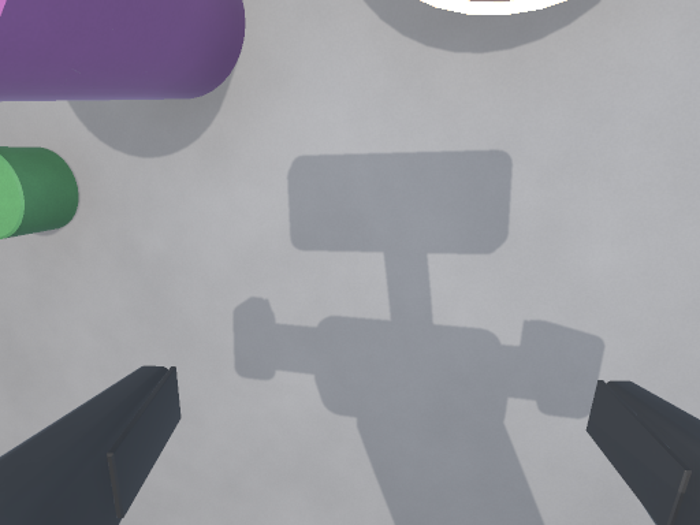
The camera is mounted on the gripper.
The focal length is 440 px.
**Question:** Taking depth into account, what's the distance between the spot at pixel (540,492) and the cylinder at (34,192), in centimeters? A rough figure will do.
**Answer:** Around 23 cm.

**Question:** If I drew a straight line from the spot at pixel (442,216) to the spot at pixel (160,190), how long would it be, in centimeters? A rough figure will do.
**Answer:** Estimated: 11 cm.

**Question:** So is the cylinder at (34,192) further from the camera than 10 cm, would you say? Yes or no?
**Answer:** Yes

